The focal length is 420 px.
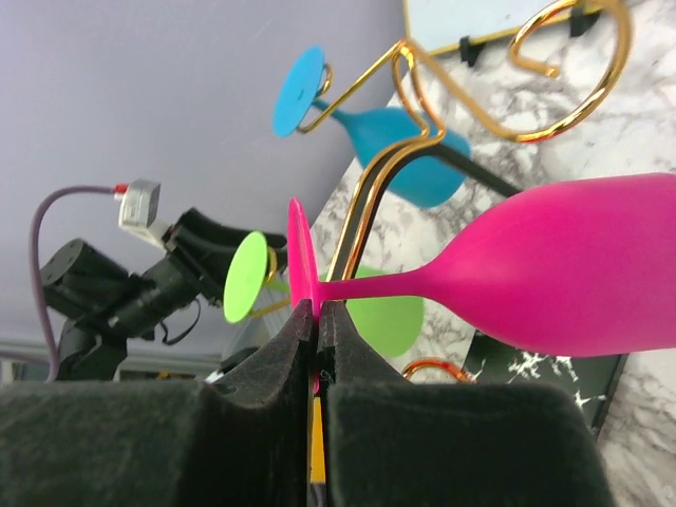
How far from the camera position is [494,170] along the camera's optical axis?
0.511 metres

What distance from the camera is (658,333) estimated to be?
0.158 m

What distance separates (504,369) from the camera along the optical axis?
423mm

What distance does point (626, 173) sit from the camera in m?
0.394

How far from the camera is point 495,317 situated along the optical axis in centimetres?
16.3

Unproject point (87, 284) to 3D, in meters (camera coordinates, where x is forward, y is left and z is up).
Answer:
(0.409, 0.251, -0.029)

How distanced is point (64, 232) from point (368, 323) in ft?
1.880

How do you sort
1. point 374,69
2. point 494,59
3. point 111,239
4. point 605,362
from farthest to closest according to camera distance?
point 111,239 > point 494,59 > point 605,362 > point 374,69

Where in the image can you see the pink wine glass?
(592, 275)

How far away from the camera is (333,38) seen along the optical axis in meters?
0.654

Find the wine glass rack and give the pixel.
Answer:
[372, 206]

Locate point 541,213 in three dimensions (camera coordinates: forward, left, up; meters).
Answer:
(0.158, -0.077, 0.016)

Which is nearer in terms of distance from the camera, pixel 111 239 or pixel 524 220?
pixel 524 220

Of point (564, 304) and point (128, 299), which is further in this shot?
point (128, 299)

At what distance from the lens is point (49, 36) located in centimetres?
51.9

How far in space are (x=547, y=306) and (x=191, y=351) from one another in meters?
0.907

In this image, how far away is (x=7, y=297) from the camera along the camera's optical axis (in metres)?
0.698

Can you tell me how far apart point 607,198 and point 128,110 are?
63.4 centimetres

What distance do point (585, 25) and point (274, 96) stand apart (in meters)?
0.437
